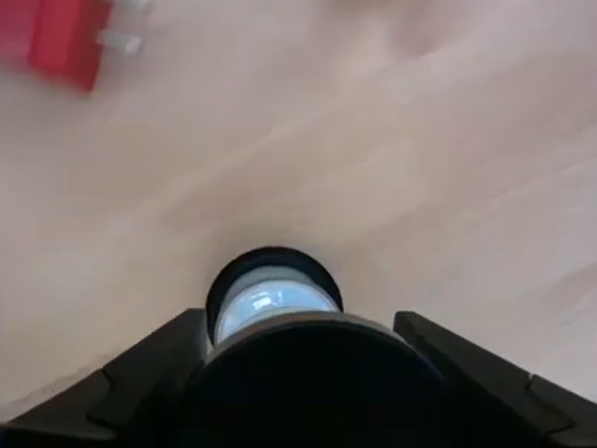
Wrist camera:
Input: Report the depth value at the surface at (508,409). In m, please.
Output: Around 0.07 meters
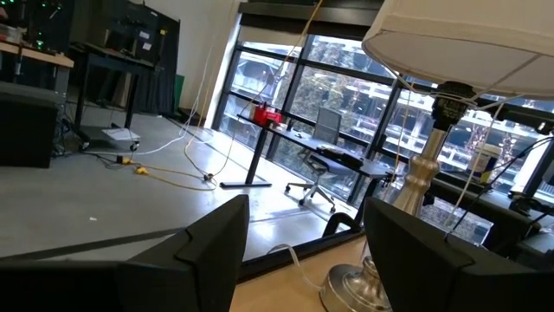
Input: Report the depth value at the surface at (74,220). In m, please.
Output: Around 1.70 meters
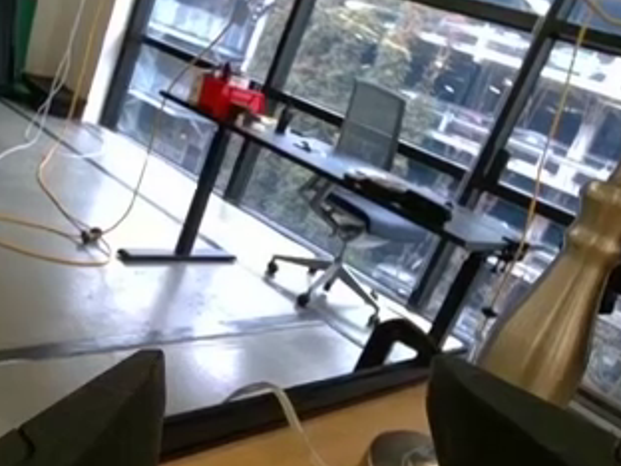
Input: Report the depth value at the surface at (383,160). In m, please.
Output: Around 3.46 meters
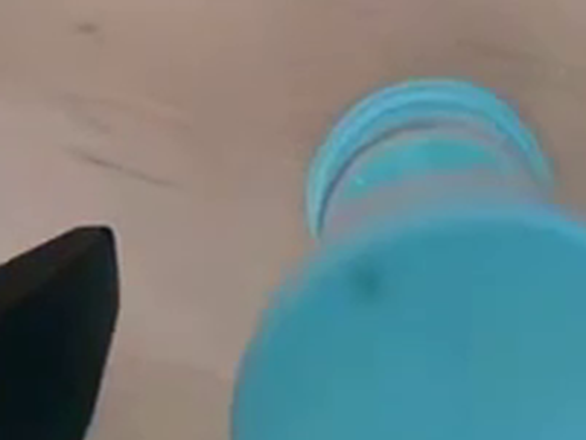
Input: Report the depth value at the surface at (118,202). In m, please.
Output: Around 0.18 meters
